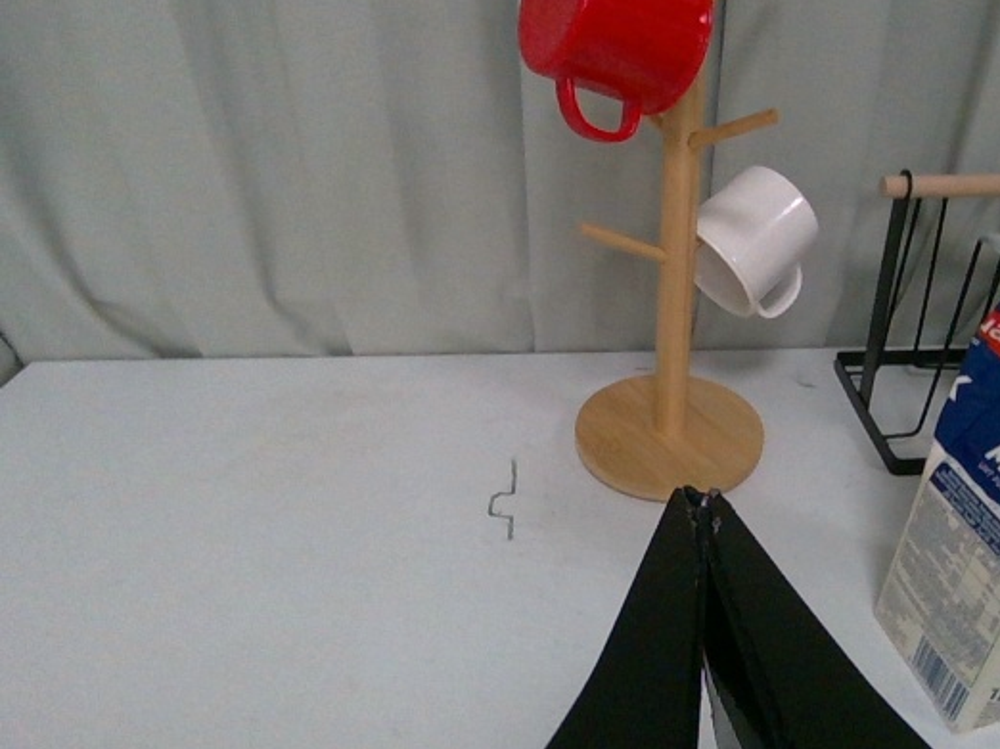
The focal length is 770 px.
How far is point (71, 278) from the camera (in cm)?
55.5
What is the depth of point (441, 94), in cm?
47.3
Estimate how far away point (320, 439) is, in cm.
52.1
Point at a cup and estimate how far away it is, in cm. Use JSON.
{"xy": [759, 225], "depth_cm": 44.2}
